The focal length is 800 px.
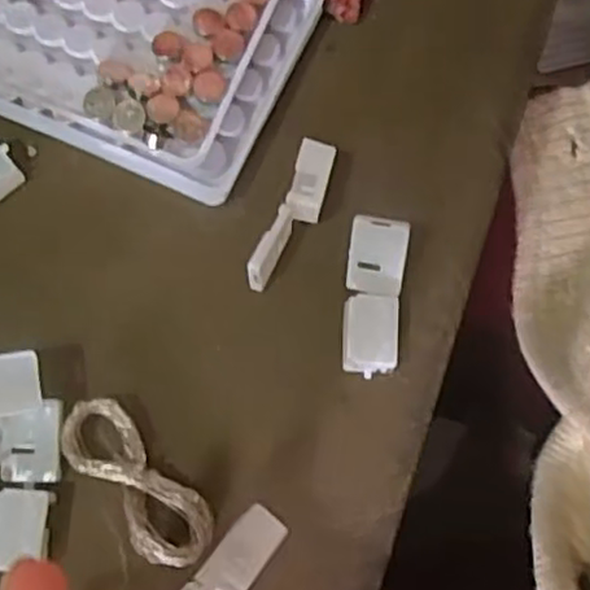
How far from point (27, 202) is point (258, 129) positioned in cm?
8.9

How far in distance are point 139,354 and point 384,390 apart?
86 millimetres

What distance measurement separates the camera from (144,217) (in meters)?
0.285

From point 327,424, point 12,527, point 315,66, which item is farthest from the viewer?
point 315,66

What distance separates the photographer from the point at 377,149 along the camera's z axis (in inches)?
11.87

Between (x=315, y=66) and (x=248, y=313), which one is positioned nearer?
(x=248, y=313)

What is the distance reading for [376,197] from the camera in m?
0.298

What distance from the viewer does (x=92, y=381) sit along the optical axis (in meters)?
0.272

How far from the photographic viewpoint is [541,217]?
0.363 m

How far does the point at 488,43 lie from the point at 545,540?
0.190m

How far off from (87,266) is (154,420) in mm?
61

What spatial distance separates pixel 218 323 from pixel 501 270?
14.5cm

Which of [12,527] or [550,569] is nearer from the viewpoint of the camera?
[12,527]

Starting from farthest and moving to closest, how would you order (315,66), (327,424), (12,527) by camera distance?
(315,66)
(327,424)
(12,527)

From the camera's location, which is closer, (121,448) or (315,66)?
(121,448)

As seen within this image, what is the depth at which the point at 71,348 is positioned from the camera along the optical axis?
10.81 inches

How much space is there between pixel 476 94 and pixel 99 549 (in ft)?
0.698

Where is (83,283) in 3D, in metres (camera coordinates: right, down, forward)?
(-0.075, -0.004, 0.281)

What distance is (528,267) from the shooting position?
14.19 inches

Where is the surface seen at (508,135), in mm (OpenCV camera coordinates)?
(80, -60, 304)

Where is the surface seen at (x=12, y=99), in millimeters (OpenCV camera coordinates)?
(-101, -70, 284)

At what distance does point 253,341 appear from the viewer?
0.911 ft

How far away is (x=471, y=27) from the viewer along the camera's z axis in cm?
31.6
